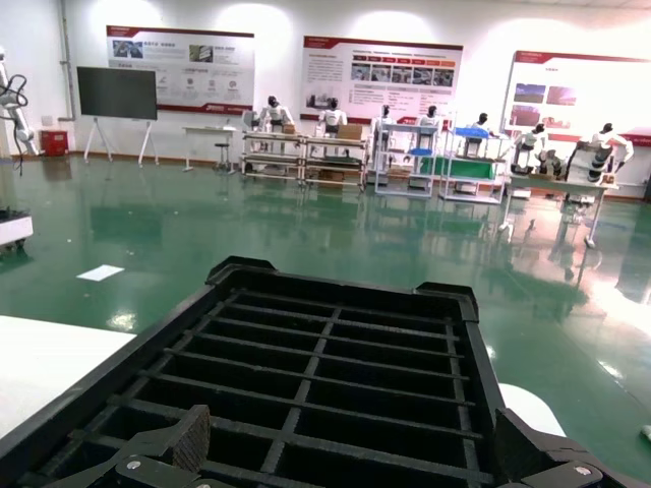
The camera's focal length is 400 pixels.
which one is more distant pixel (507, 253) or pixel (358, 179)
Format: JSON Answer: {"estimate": "pixel (358, 179)"}
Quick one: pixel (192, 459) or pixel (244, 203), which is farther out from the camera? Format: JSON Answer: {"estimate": "pixel (244, 203)"}
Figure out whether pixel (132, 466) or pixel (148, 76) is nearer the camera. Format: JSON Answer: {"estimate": "pixel (132, 466)"}
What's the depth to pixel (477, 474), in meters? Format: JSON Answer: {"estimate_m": 0.27}
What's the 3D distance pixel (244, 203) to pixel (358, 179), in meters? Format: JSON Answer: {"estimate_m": 1.93}
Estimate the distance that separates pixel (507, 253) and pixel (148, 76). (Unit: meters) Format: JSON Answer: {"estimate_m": 5.54}
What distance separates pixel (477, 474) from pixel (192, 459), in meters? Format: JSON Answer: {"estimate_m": 0.23}
